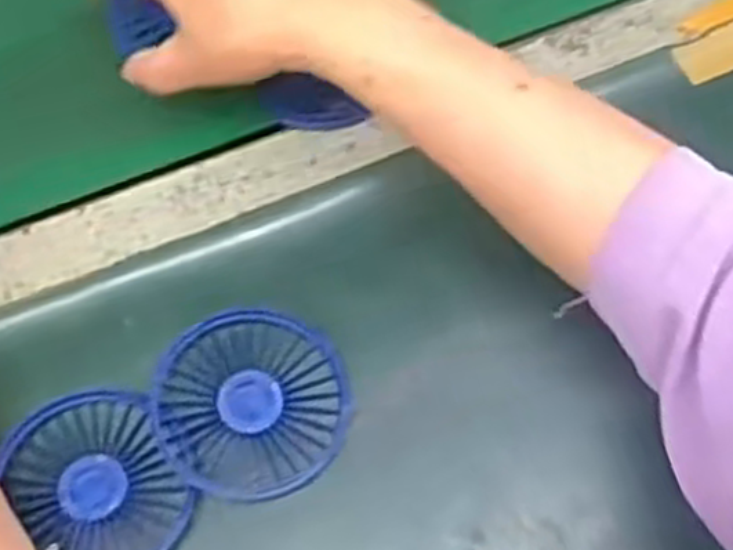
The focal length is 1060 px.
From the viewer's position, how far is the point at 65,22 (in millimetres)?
614

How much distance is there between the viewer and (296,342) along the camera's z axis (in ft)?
1.69

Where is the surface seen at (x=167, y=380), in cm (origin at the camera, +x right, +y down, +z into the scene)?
(-9.1, 4.8, 50.9)

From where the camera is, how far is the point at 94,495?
1.624 feet

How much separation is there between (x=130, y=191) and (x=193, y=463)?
144 mm

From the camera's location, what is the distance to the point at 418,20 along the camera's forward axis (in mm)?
430

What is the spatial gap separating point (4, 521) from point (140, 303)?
4.80 inches

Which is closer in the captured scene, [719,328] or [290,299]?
[719,328]

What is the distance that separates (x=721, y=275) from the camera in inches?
15.97

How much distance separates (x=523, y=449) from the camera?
504mm

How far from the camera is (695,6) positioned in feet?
1.85

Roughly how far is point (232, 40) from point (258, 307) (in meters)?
0.14

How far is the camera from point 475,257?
0.52 meters

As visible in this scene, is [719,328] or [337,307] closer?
[719,328]

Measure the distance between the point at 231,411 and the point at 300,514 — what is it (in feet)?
0.19

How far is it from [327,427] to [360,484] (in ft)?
0.10

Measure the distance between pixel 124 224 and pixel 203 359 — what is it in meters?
0.09

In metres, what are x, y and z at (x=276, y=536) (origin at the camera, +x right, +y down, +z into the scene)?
(-0.039, 0.118, 0.499)

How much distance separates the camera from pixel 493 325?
0.51 metres

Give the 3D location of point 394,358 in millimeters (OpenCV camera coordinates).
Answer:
(15, 40, 521)
